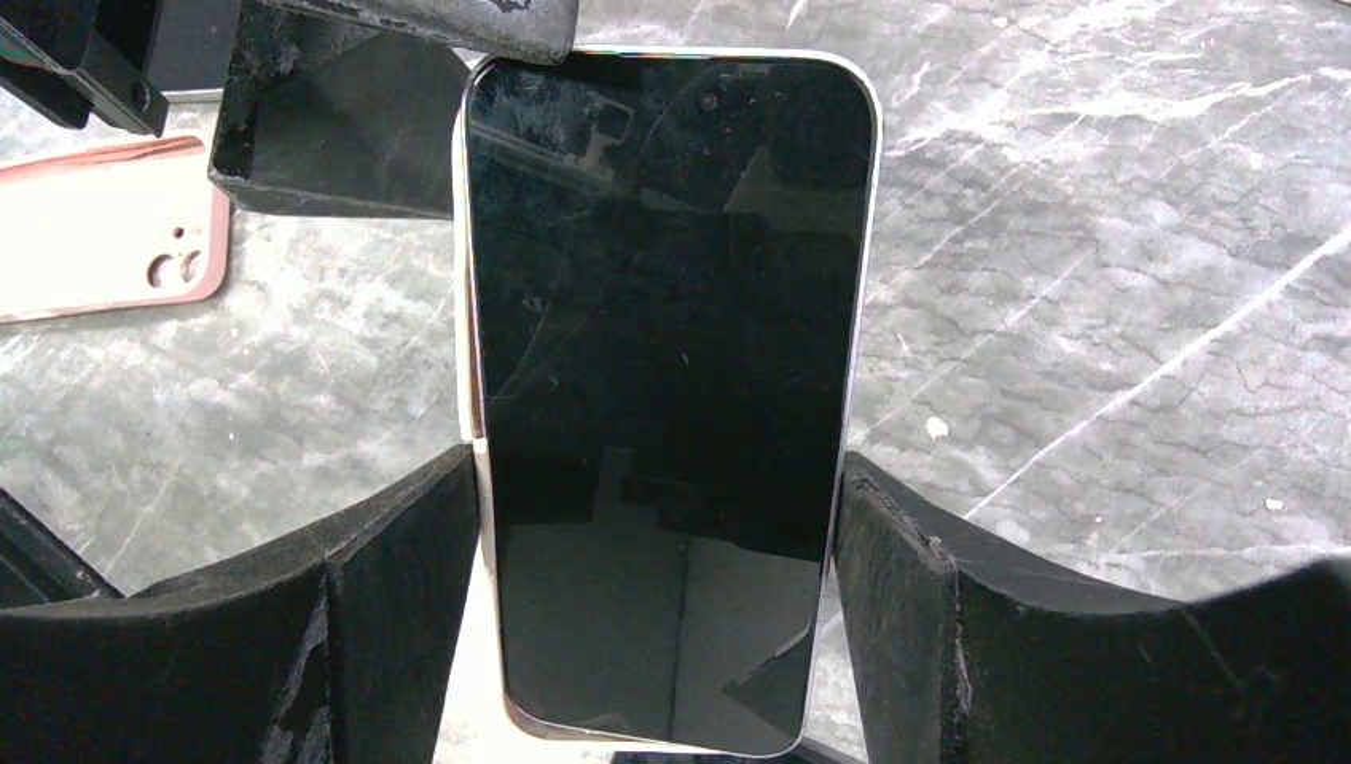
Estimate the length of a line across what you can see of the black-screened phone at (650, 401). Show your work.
Real span ≈ 6.9 cm
Edge pixels: (469, 397), (845, 406)
Apparent span = sqrt((845 - 469)^2 + (406 - 397)^2) = 376 px
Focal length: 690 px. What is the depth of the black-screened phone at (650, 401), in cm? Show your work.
Depth = focal length * real span / apparent span = 690 * 6.9 / 376 = 12.7 cm
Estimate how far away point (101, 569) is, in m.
0.29
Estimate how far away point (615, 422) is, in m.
0.13
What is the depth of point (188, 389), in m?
0.29
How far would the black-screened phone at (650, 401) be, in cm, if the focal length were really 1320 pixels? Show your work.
Depth = focal length * real span / apparent span = 1320 * 6.9 / 376 = 24.2 cm
